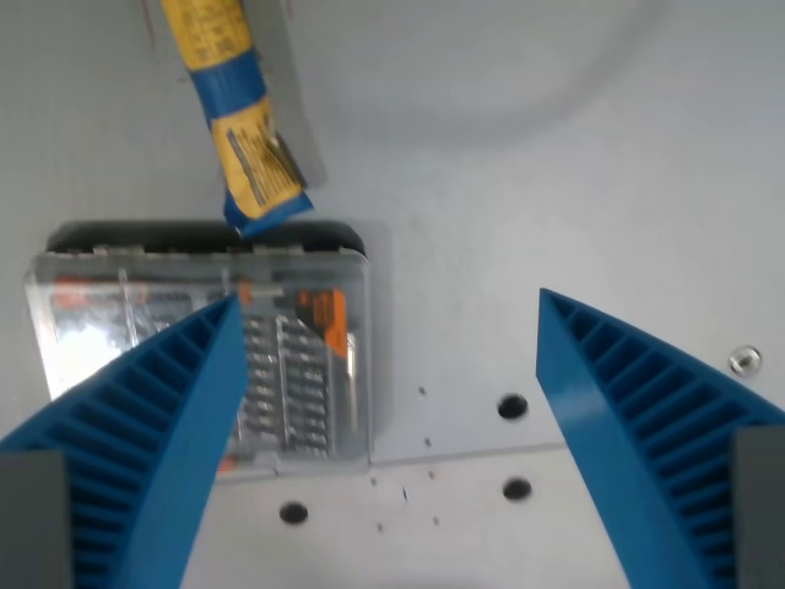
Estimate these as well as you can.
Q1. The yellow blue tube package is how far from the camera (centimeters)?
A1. About 31.5 cm from the camera.

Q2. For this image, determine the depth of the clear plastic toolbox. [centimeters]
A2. Depth: 40.8 cm.

